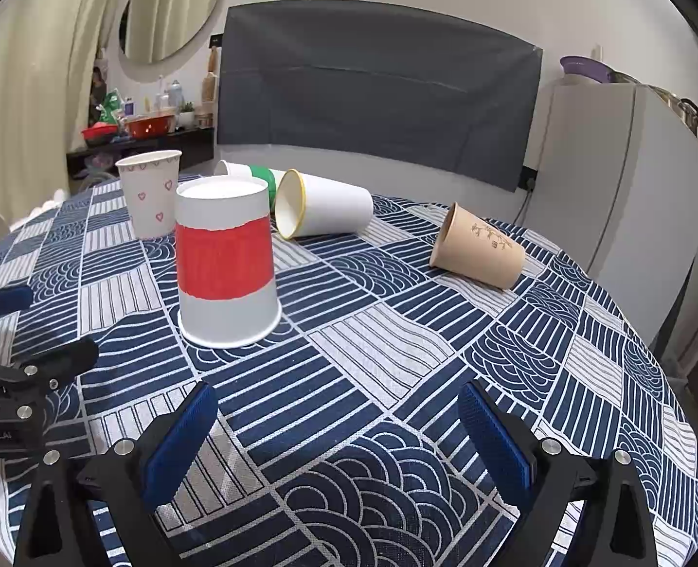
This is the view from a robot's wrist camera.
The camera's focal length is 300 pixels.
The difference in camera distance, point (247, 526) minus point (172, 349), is -2.8 inches.
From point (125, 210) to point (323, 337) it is 14.7 inches.
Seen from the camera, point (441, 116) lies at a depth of 34.0 inches.
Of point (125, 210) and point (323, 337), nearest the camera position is point (323, 337).
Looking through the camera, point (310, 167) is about 40.1 inches away.
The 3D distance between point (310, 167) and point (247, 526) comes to 42.2 inches.
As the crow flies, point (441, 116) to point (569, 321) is 33.7 inches.
